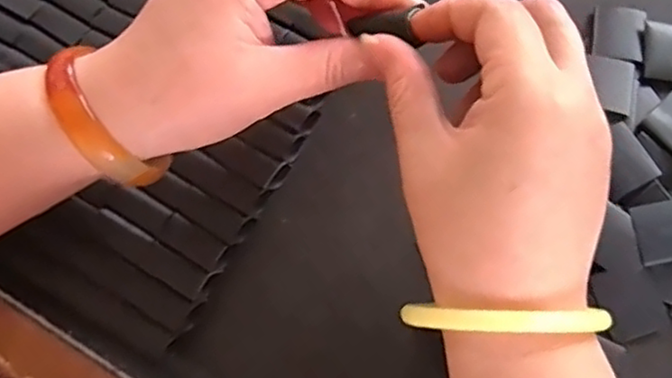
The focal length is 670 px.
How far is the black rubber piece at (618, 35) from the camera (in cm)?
33.4
